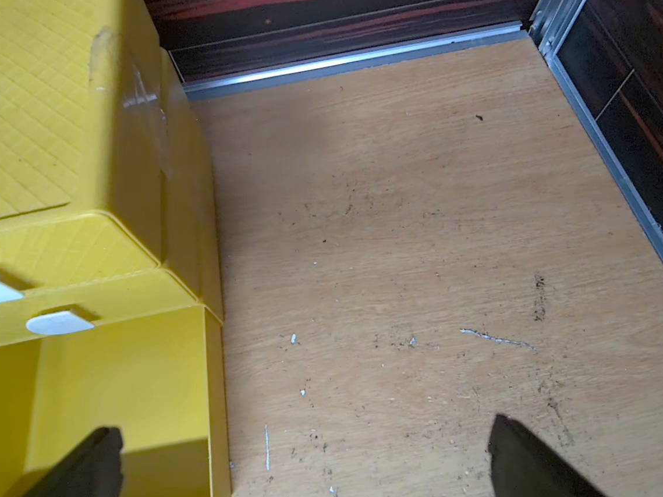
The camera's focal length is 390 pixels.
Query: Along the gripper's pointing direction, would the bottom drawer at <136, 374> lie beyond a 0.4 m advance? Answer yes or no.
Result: no
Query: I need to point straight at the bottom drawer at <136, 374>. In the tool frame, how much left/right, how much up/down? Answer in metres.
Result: left: 0.154 m and down: 0.197 m
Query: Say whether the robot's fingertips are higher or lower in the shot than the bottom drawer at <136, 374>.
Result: lower
